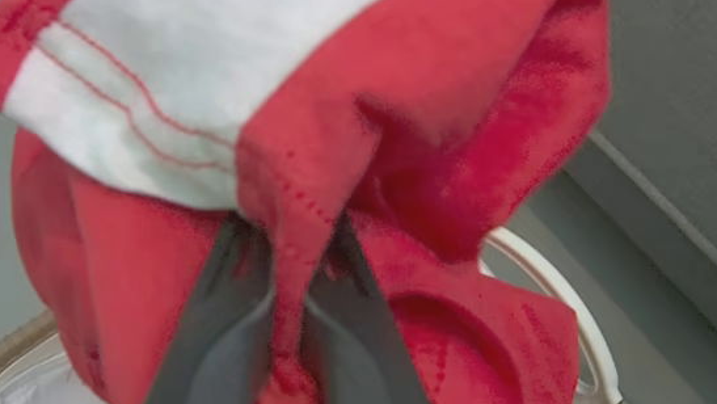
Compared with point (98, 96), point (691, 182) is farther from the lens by 32 centimetres.
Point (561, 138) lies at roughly 12 centimetres from the camera.
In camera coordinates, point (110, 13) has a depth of 10 centimetres.
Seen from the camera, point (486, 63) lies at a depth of 10 centimetres.
